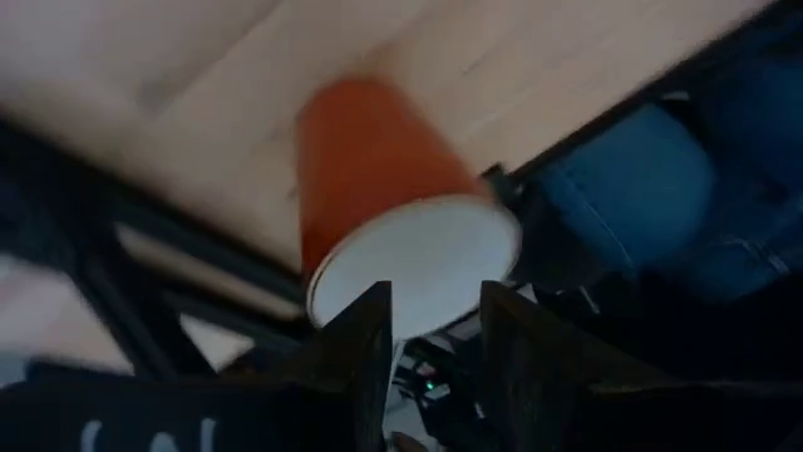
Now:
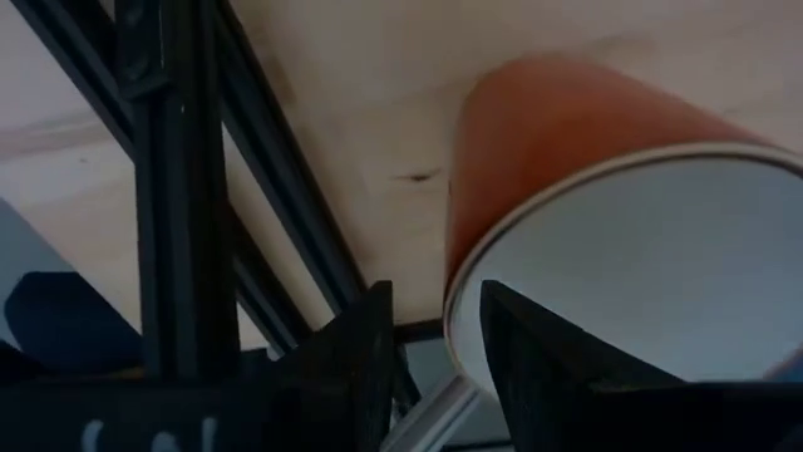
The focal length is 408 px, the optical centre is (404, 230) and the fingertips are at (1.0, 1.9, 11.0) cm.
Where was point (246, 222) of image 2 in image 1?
[172, 275]
